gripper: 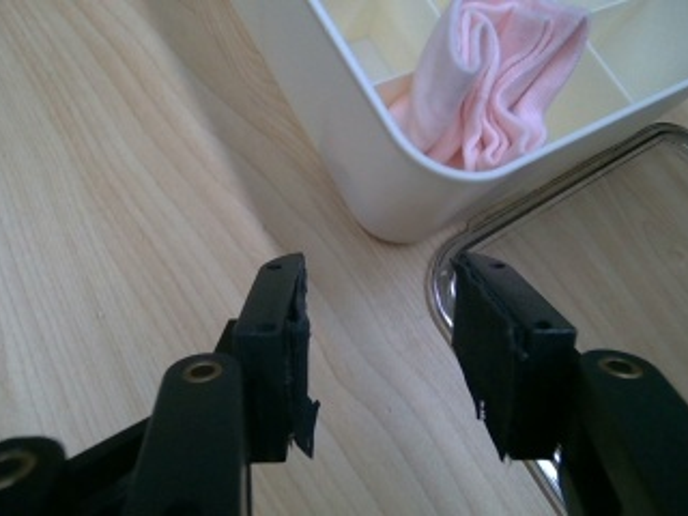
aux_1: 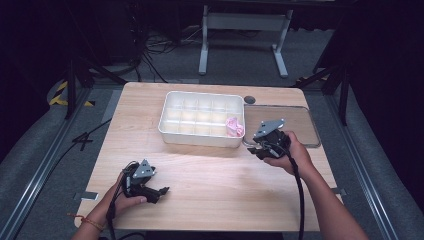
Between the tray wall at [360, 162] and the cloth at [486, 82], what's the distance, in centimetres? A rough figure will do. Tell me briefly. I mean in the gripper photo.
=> Estimated: 5 cm.
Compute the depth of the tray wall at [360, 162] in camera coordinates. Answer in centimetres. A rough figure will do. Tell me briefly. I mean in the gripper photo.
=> The tray wall at [360, 162] sits about 17 cm away.
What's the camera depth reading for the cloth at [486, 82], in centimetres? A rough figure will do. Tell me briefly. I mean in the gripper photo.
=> Looks like 16 cm.
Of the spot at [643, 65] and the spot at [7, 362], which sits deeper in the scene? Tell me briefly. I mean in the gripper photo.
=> The spot at [643, 65] lies farther out.
